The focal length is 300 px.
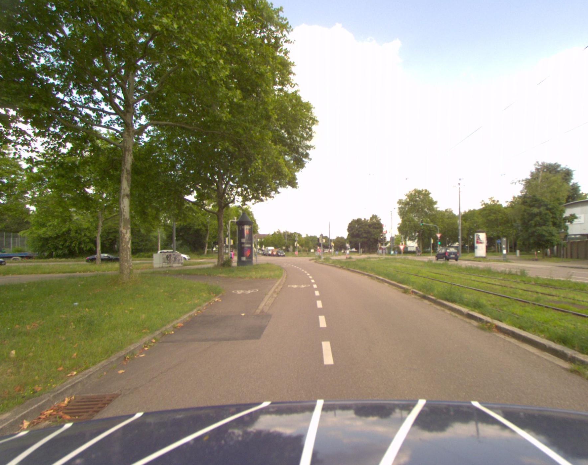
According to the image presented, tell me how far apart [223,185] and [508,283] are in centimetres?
1929

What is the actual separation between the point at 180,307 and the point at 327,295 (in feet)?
15.6

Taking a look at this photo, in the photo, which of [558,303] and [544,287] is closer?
[558,303]

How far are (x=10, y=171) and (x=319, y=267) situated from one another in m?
31.4

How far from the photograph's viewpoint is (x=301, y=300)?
31.0 feet

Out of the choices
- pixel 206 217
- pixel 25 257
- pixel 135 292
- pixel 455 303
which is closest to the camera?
pixel 455 303

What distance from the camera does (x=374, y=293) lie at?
10.4 meters

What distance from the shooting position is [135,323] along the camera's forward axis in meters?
6.47

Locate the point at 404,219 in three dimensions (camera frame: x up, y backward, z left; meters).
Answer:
(3.31, -76.57, -29.21)

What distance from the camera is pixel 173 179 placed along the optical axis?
73.9 feet

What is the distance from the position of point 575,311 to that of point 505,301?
1638 mm

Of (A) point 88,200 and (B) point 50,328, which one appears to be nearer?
(B) point 50,328

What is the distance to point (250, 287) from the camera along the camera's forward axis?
12.5 metres

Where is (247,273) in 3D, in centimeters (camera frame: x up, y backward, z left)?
(-249, -1843, 273)

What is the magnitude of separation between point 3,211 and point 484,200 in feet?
249

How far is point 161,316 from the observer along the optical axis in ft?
22.9

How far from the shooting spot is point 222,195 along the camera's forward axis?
23.2 m

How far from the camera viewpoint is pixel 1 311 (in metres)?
7.29

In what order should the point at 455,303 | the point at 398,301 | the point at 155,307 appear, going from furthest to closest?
the point at 398,301
the point at 155,307
the point at 455,303

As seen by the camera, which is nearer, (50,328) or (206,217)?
(50,328)

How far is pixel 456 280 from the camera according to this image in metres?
13.8

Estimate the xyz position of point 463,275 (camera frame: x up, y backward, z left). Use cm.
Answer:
(-247, -1638, -979)

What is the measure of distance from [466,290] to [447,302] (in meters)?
4.21
